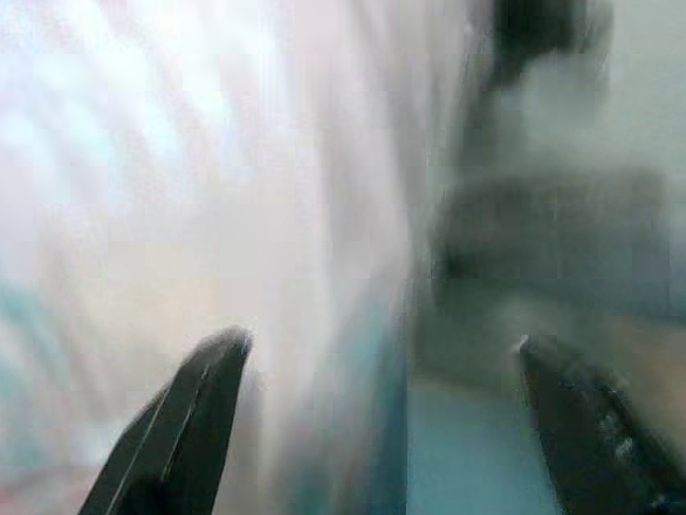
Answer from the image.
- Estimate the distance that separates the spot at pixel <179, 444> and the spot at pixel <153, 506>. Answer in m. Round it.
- 0.01 m.
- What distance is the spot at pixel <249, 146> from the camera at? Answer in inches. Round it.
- 6 in.
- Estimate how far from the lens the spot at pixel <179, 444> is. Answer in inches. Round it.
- 3 in.
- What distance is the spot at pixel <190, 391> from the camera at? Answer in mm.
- 84 mm.
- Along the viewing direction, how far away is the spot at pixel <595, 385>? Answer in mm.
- 88 mm.
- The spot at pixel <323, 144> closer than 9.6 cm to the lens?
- No.
